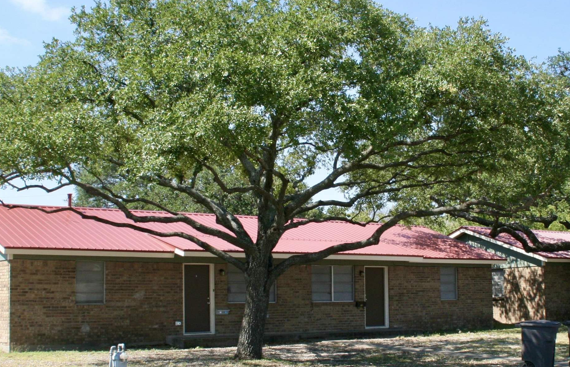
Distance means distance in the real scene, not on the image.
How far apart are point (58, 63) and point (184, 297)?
908 cm

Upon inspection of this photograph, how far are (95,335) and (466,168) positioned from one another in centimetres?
1077

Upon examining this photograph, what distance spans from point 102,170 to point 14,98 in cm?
339

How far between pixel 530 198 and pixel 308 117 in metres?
6.87

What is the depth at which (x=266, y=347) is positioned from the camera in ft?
69.5

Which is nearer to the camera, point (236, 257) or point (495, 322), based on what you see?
point (236, 257)

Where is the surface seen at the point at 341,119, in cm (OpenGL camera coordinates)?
(101, 115, -1389)

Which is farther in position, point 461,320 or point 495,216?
point 461,320

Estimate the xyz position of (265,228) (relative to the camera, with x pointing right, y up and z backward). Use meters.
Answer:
(-0.46, -1.04, -17.83)

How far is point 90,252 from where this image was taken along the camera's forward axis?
68.3ft

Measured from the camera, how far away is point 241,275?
77.8 feet

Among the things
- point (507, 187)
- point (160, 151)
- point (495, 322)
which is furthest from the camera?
point (495, 322)

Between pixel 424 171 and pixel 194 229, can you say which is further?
pixel 194 229

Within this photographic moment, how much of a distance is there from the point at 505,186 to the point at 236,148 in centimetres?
838

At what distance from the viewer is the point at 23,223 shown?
72.8 feet

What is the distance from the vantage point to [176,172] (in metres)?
15.6

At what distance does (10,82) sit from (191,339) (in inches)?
354

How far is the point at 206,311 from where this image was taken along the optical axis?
912 inches

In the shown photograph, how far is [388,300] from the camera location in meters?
26.3

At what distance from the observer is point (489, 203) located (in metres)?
17.8

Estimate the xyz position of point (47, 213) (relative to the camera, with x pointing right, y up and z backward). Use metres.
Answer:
(-6.92, -0.88, -22.61)

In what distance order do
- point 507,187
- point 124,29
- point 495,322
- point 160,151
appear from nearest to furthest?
point 160,151, point 124,29, point 507,187, point 495,322

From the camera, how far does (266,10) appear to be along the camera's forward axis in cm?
1551
